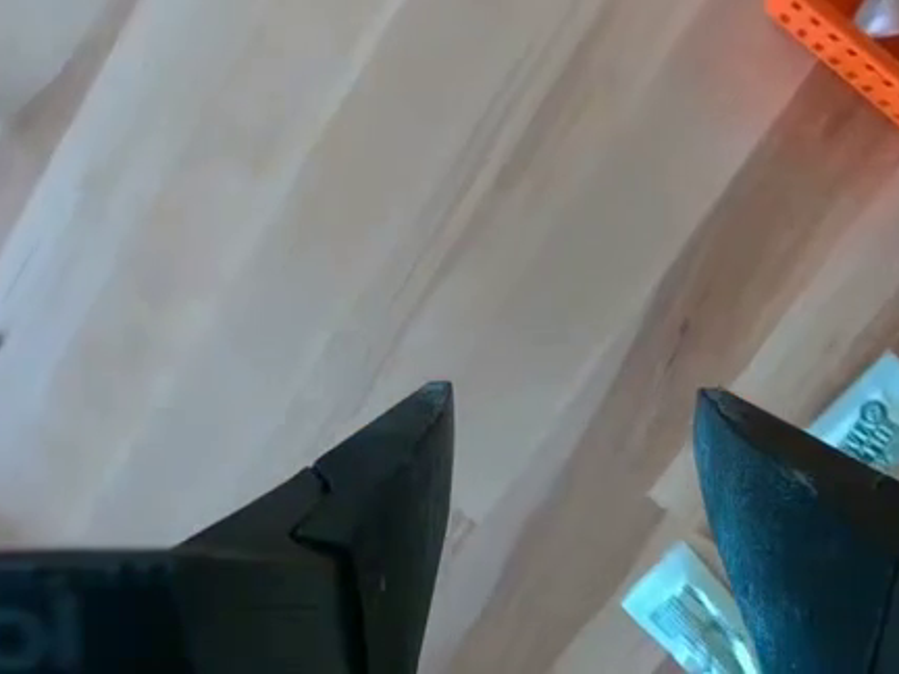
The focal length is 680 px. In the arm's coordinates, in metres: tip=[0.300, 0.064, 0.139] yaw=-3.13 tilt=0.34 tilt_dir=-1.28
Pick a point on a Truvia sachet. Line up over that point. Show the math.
Truvia sachet: pixel (885, 417)
Spot straight below the gripper: (590, 348)
Error right in the image ≈ 0.106 m
Error up in the image ≈ -0.025 m
Image right, in the arm's axes = (cos(yaw), sin(yaw)) = (cos(-3.13), sin(-3.13)) = (-1.000, -0.012)
Image up, in the arm's axes = (-sin(yaw), cos(yaw)) = (0.012, -1.000)
Move = error right × image right + error up × image up = 0.106 × (-1.000, -0.012) + (-0.025) × (0.012, -1.000) = (-0.106, 0.024) m
Target = tip + move = (0.300, 0.064) + (-0.106, 0.024) = (0.194, 0.088) m
Distance to move = √((-0.106)² + 0.024²) = 0.109 m
Lined up before moving (within 0.02 m)? 0.109 ≥ 0.02, so no
